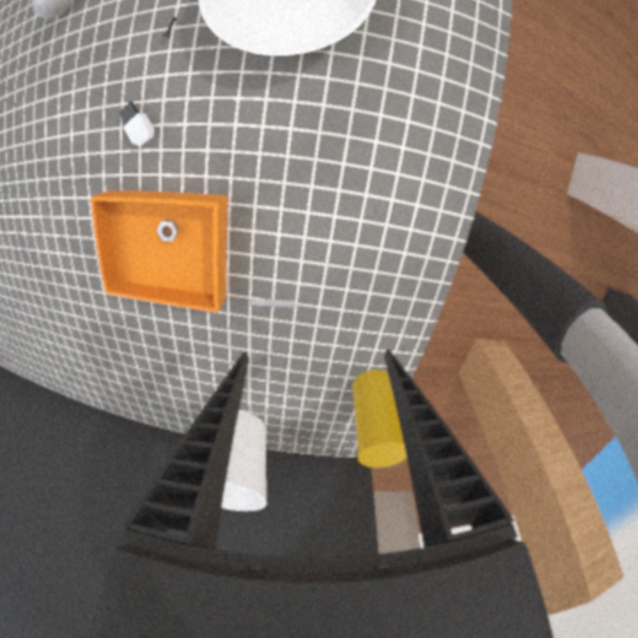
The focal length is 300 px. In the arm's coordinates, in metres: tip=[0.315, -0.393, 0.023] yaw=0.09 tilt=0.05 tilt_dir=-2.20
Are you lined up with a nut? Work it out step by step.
Nut: at (173, 226)
Going straight down, the gripper lands at: (319, 274)
Error right in the image ≈ -0.116 m
Error up in the image ≈ 0.050 m
Image right, in the arm's axes = (cos(yaw), sin(yaw)) = (cos(0.09), sin(0.09)) = (0.996, 0.090)
Image up, in the arm's axes = (-sin(yaw), cos(yaw)) = (-0.090, 0.996)
Move = error right × image right + error up × image up = -0.116 × (0.996, 0.090) + 0.050 × (-0.090, 0.996) = (-0.120, 0.039) m
Target = tip + move = (0.315, -0.393) + (-0.120, 0.039) = (0.195, -0.354) m
Distance to move = √((-0.120)² + 0.039²) = 0.126 m
Lined up (within 0.02 m)? 0.126 ≥ 0.02, so no
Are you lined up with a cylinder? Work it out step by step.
Cylinder: at (377, 421)
Going straight down, the gripper lands at: (319, 274)
Error right in the image ≈ 0.051 m
Error up in the image ≈ -0.109 m
Image right, in the arm's axes = (cos(yaw), sin(yaw)) = (cos(0.09), sin(0.09)) = (0.996, 0.090)
Image up, in the arm's axes = (-sin(yaw), cos(yaw)) = (-0.090, 0.996)
Move = error right × image right + error up × image up = 0.051 × (0.996, 0.090) + (-0.109) × (-0.090, 0.996) = (0.061, -0.104) m
Target = tip + move = (0.315, -0.393) + (0.061, -0.104) = (0.376, -0.497) m
Distance to move = √(0.061² + (-0.104)²) = 0.121 m
Lined up (within 0.02 m)? 0.121 ≥ 0.02, so no
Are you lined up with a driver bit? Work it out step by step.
Driver bit: at (271, 303)
Going straight down, the gripper lands at: (319, 274)
Error right in the image ≈ -0.041 m
Error up in the image ≈ -0.025 m
Image right, in the arm's axes = (cos(yaw), sin(yaw)) = (cos(0.09), sin(0.09)) = (0.996, 0.090)
Image up, in the arm's axes = (-sin(yaw), cos(yaw)) = (-0.090, 0.996)
Move = error right × image right + error up × image up = -0.041 × (0.996, 0.090) + (-0.025) × (-0.090, 0.996) = (-0.039, -0.029) m
Target = tip + move = (0.315, -0.393) + (-0.039, -0.029) = (0.276, -0.422) m
Distance to move = √((-0.039)² + (-0.029)²) = 0.049 m
Lined up (within 0.02 m)? 0.049 ≥ 0.02, so no
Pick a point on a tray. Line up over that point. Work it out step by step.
Tray: at (155, 258)
Going straight down, the gripper lands at: (319, 274)
Error right in the image ≈ -0.145 m
Error up in the image ≈ 0.019 m
Image right, in the arm's axes = (cos(yaw), sin(yaw)) = (cos(0.09), sin(0.09)) = (0.996, 0.090)
Image up, in the arm's axes = (-sin(yaw), cos(yaw)) = (-0.090, 0.996)
Move = error right × image right + error up × image up = -0.145 × (0.996, 0.090) + 0.019 × (-0.090, 0.996) = (-0.146, 0.006) m
Target = tip + move = (0.315, -0.393) + (-0.146, 0.006) = (0.169, -0.387) m
Distance to move = √((-0.146)² + 0.006²) = 0.146 m
Lined up already (within 0.02 m)? 0.146 ≥ 0.02, so no
